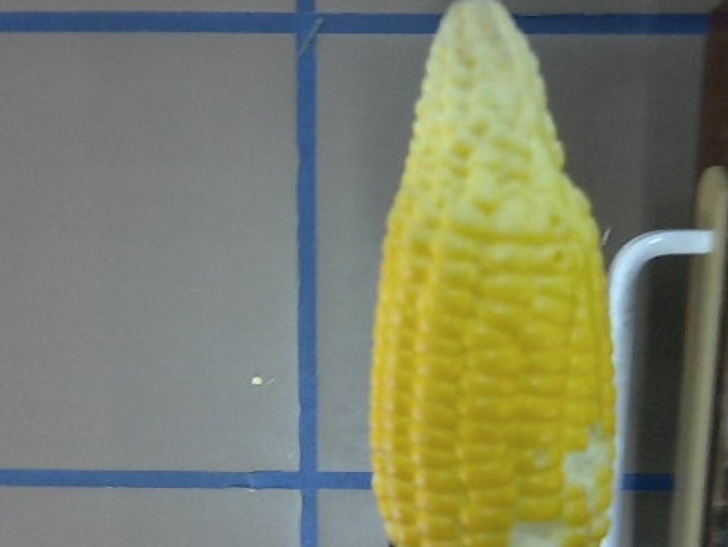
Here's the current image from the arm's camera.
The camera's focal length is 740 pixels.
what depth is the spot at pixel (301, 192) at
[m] 0.401 m
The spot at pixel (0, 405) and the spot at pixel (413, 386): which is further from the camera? the spot at pixel (0, 405)
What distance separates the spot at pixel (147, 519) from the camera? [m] 0.432 m
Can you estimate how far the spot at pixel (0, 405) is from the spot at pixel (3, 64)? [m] 0.187 m
